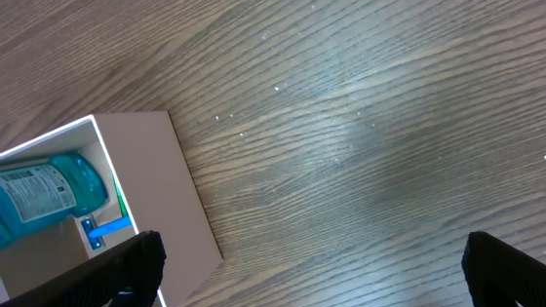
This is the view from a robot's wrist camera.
**Question:** how far forward must the claw go to be level with the bottle
Measure in centimeters. Answer in JSON.
**Answer:** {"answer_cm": 20.7}

**Question:** Which way is the bottle, left or right of the gripper jaws? Answer in JSON.
**Answer:** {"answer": "left"}

